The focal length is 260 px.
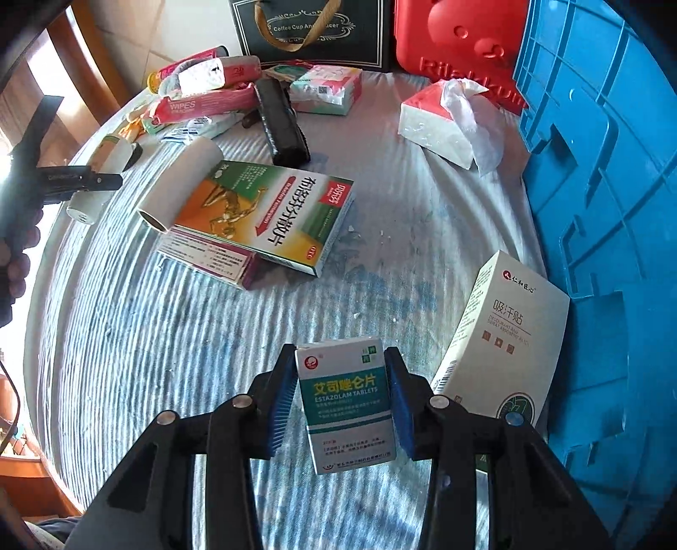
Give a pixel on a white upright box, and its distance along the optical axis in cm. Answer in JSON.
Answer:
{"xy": [508, 334], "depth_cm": 13.4}

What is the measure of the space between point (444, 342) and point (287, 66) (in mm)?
461

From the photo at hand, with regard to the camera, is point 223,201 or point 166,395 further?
point 223,201

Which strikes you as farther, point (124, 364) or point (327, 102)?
point (327, 102)

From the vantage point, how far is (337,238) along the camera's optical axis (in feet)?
0.671

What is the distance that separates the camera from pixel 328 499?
5.30 inches

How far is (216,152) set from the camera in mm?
221

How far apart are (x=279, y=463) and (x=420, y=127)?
1.031 feet

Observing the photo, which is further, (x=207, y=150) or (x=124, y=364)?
(x=207, y=150)

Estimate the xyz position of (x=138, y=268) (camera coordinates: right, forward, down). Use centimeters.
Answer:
(-20.5, 20.8, -1.8)

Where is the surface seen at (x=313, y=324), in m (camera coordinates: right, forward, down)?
(-0.017, 0.181, 0.027)

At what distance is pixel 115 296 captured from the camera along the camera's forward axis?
19.9 cm

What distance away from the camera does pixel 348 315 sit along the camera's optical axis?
18.2 cm

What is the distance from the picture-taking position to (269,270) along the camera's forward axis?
19.8 centimetres

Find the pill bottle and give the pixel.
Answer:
(88, 205)

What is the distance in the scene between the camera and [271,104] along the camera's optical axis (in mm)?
233

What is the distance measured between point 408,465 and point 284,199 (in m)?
0.218

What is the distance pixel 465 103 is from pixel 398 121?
0.337 ft

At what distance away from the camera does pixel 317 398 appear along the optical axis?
0.096m

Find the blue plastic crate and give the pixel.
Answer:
(605, 178)
